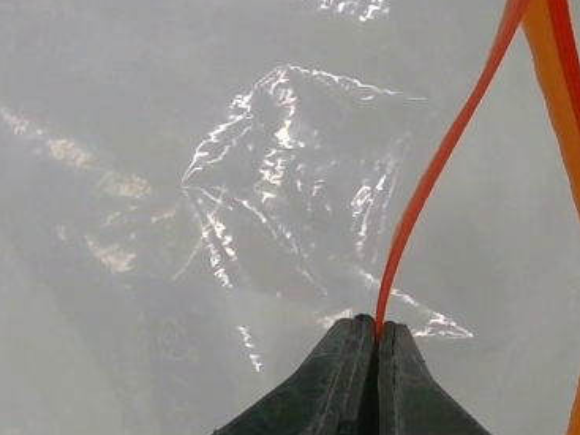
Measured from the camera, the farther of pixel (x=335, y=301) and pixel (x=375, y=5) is pixel (x=375, y=5).
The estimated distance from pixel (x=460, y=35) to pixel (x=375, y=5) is 5.7 cm.
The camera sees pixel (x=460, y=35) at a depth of 43.2 cm.
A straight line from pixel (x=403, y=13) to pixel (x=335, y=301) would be 19.5 cm long.
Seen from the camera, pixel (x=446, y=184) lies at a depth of 39.5 cm.
